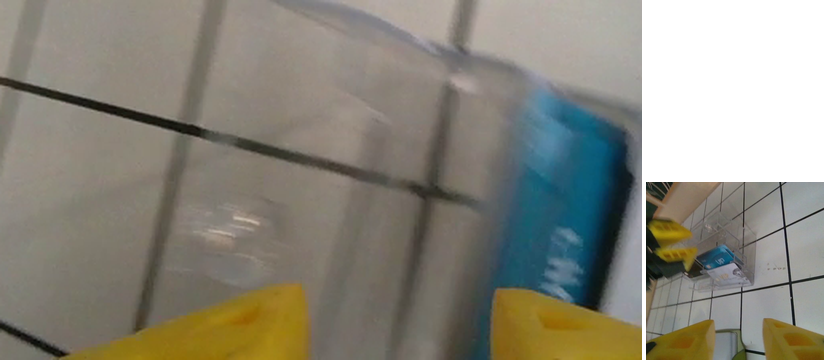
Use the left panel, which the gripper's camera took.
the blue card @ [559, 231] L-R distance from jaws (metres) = right by 0.034
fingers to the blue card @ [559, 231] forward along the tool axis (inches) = 1.4
